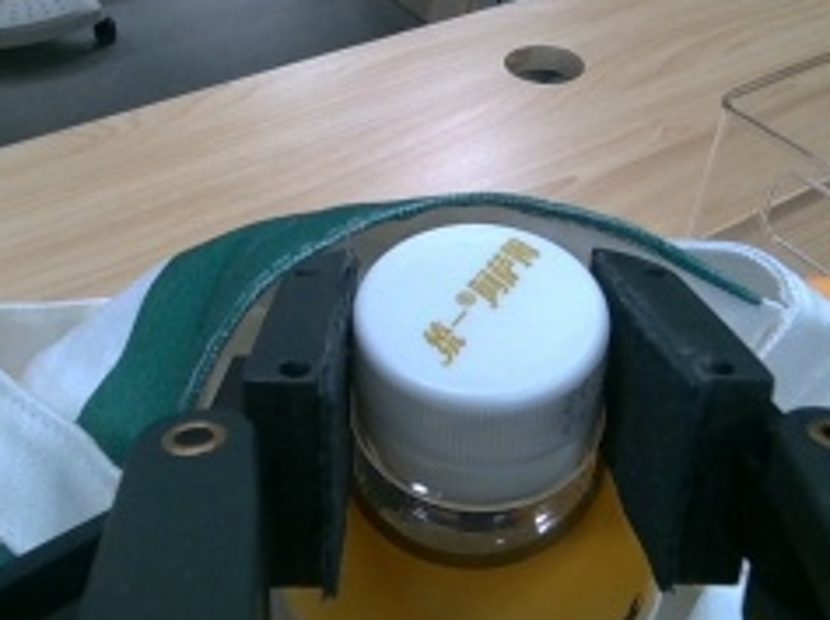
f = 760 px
teleop here, will the white cap near 481,310 fit between the pads at 14 mm open? no
I need the actual distance from the bottle near 495,583 to the white cap near 481,310, not the on-screen one. (in mm) 30 mm
